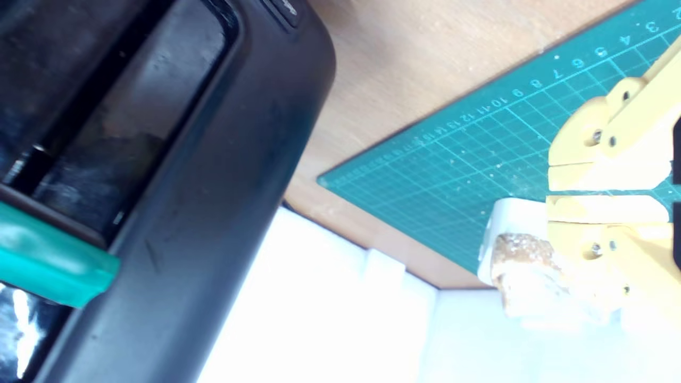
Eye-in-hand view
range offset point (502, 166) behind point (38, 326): 0.238 m.
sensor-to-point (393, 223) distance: 0.563 m.
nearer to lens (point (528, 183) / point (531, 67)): Point (531, 67).
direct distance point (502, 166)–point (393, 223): 0.214 m.
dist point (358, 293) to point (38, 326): 0.569 m.
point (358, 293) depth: 0.670 m.
